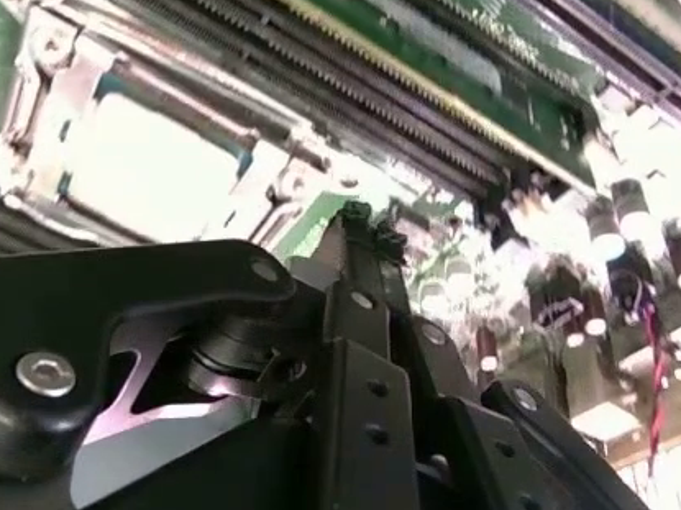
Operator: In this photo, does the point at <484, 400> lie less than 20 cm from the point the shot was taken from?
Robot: yes
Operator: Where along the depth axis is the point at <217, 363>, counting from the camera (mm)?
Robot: 108 mm
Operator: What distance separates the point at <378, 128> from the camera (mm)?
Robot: 167 mm
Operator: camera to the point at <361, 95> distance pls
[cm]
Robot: 16 cm
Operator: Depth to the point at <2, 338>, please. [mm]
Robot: 72 mm
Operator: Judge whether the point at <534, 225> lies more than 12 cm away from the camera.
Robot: yes
